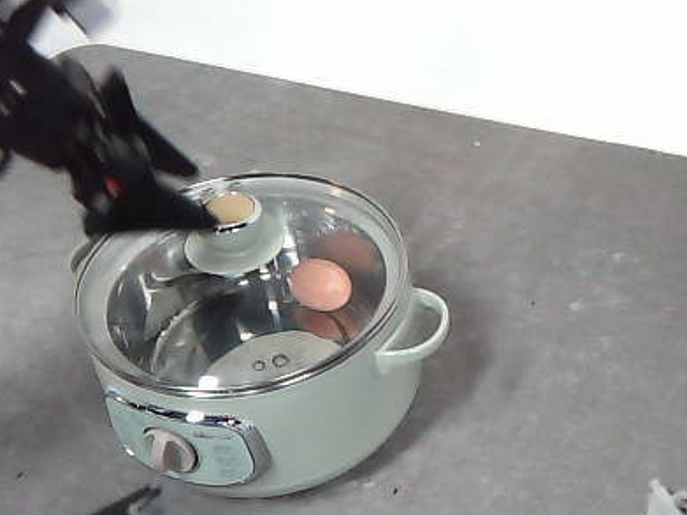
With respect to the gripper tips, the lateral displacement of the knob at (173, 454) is 6.6 in left.
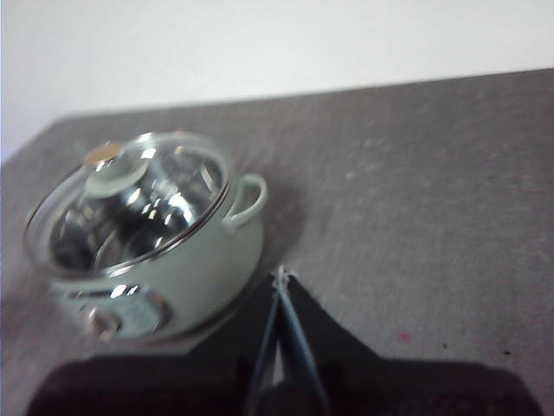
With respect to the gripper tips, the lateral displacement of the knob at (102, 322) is 6.9 in left.
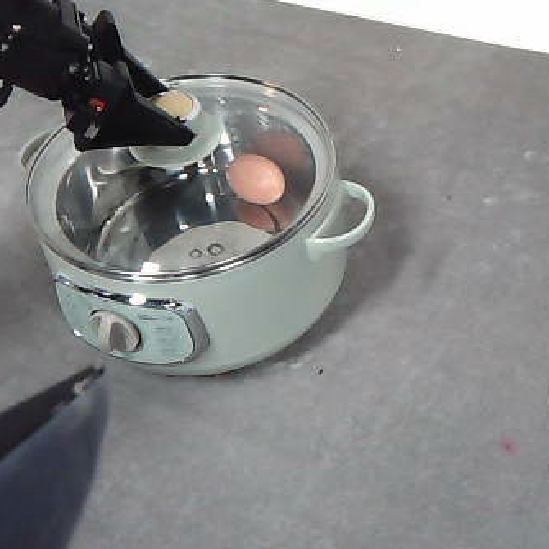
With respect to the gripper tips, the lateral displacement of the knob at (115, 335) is 6.6 in left.
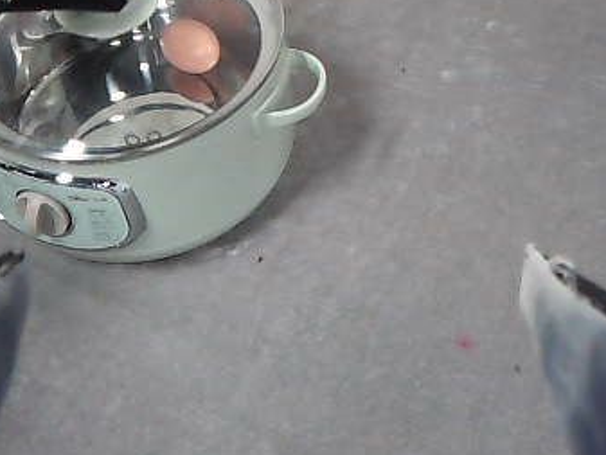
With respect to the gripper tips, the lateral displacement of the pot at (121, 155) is 4.2 in left.
